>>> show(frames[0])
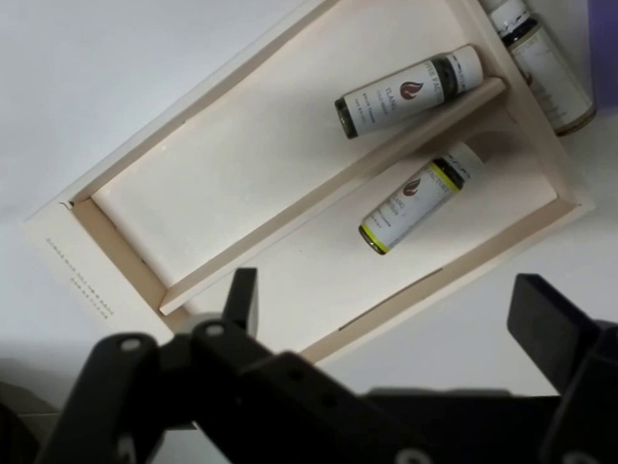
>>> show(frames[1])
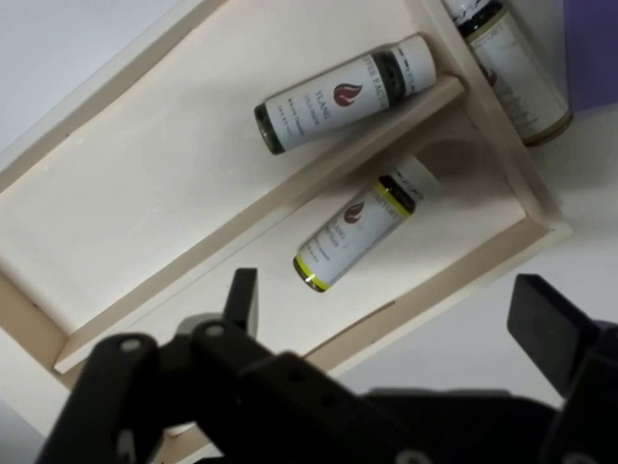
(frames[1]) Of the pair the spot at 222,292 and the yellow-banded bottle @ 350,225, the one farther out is the spot at 222,292.
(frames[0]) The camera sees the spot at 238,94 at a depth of 27.8 centimeters.
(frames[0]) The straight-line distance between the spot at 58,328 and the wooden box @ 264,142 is 20.2 centimeters.
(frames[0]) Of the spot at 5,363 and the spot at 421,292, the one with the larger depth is the spot at 5,363.
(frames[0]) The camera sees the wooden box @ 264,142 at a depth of 28.5 centimeters.
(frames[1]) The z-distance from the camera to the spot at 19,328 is 23.8 centimeters.
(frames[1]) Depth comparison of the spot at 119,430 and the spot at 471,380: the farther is the spot at 471,380.
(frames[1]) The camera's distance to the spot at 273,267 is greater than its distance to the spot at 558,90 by 4.0 centimeters.
